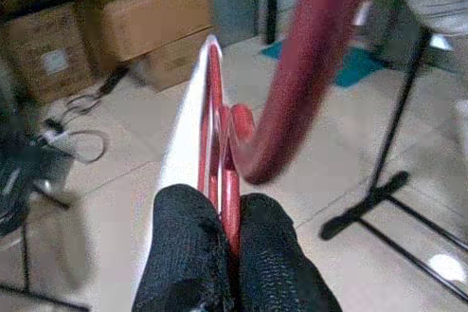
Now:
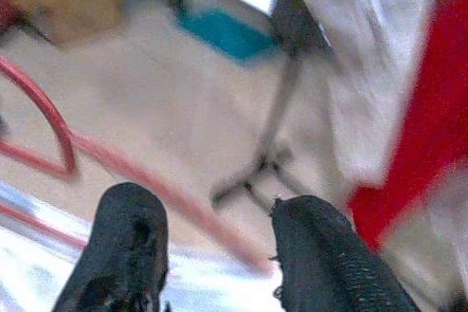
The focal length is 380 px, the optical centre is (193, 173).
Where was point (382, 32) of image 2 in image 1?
out of view
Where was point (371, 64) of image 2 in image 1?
out of view
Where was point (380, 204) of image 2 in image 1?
out of view
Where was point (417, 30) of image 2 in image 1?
out of view
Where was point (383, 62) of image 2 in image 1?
out of view
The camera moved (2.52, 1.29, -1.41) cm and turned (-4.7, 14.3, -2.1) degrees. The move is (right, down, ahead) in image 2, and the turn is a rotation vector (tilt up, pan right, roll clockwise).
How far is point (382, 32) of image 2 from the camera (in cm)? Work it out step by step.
In image 1: out of view, so can't triangulate
Depth ≈ 63.3 cm
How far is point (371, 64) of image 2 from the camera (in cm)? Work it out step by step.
In image 1: out of view, so can't triangulate
Depth ≈ 68.7 cm
